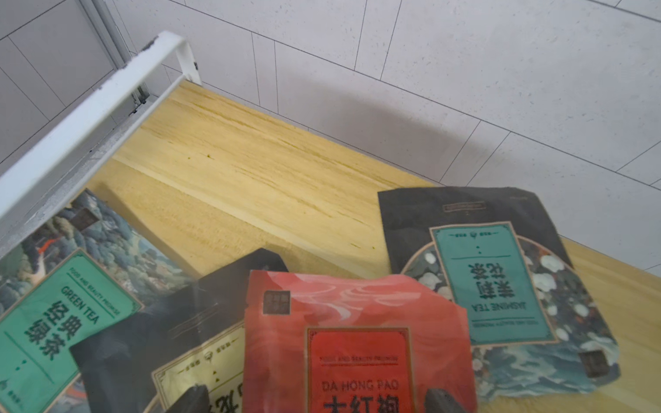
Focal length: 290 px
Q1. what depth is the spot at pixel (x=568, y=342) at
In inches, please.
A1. 4.5

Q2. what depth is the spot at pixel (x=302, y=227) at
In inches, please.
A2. 5.2

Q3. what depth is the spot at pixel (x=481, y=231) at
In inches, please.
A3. 5.4

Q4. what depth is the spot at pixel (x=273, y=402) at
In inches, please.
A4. 2.9

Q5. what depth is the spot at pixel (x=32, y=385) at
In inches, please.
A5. 3.5

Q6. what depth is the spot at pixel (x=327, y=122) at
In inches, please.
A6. 19.4

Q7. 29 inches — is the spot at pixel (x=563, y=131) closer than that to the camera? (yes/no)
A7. yes

